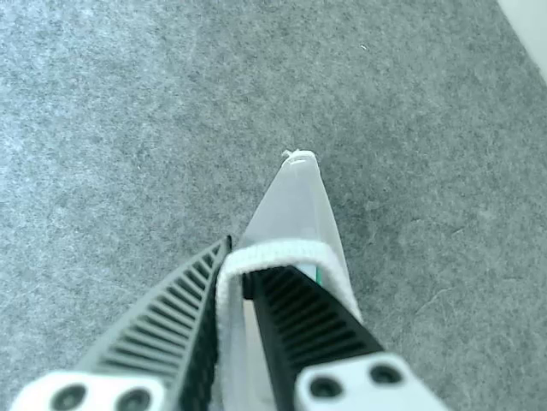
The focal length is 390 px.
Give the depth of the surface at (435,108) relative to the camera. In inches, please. 12.4 in
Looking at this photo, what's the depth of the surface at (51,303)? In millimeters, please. 247 mm
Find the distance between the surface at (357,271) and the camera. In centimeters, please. 29.7 cm
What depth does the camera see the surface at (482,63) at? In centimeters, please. 32.7 cm
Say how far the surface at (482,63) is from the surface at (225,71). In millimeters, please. 219 mm
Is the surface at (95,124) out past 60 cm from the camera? no
